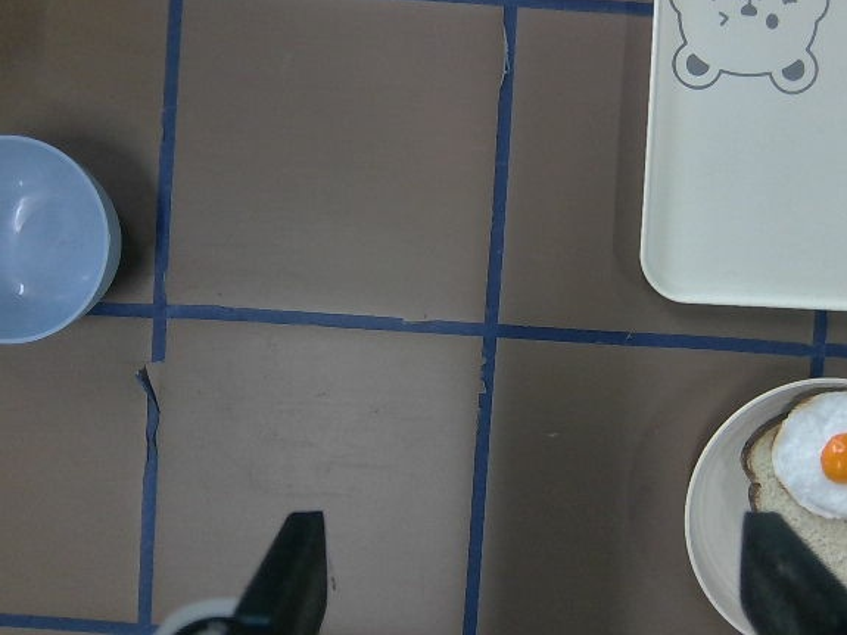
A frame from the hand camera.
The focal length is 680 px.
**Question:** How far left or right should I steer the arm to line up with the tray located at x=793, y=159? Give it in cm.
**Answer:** right 22

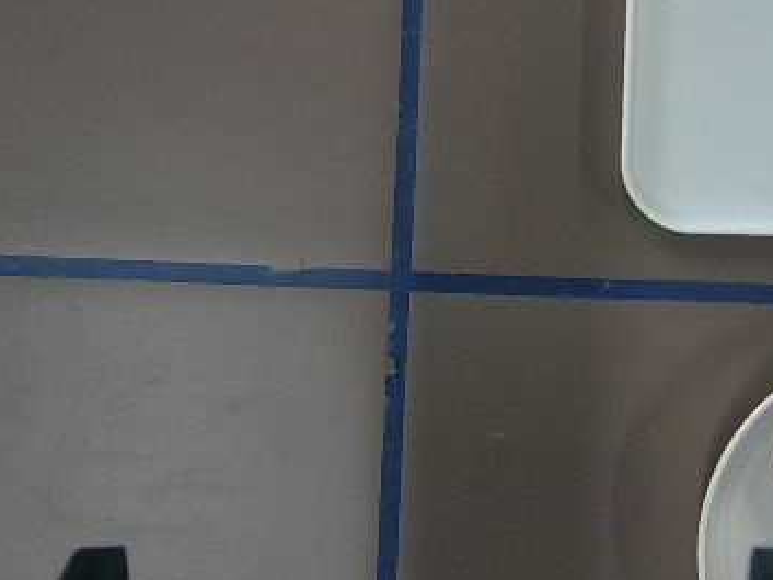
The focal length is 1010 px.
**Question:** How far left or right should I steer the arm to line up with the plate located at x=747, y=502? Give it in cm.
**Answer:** right 18

